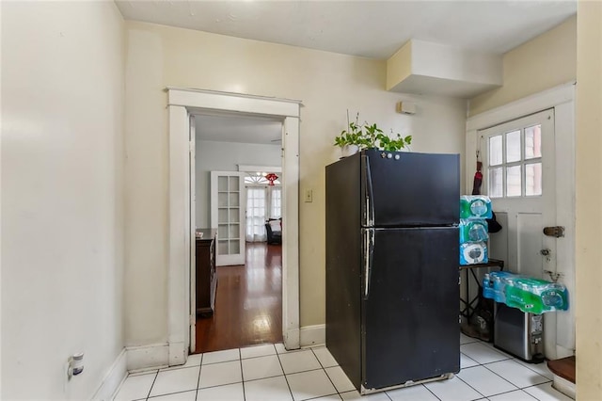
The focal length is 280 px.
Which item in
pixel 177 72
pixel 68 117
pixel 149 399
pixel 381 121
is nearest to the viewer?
pixel 68 117

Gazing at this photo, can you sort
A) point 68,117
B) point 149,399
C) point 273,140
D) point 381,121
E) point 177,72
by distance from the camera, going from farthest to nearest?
point 273,140, point 381,121, point 177,72, point 149,399, point 68,117

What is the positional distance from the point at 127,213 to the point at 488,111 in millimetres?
3321

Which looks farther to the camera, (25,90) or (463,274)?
(463,274)

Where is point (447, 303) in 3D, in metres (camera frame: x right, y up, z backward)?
(1.02, -0.72, -1.96)

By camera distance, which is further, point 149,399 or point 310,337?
point 310,337

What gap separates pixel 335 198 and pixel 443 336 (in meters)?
1.24

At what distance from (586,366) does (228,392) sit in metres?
1.90

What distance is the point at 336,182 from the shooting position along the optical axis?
88.2 inches

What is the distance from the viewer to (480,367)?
2148 mm

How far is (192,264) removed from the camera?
7.81ft

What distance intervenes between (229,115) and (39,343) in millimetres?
1869

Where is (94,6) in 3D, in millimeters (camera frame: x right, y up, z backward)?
(-1168, 1099, -1589)

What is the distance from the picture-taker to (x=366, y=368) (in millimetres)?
1804

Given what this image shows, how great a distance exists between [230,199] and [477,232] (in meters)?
4.59

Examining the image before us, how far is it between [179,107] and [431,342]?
2512 millimetres

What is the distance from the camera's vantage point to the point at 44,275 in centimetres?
115

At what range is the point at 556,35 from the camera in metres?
2.20

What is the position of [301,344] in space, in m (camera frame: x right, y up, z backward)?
(0.00, -1.24, -2.44)

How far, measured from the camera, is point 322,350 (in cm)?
240

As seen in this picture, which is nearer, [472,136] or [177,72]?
[177,72]

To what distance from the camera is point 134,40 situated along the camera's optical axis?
6.93 feet

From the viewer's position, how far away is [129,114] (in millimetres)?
2113
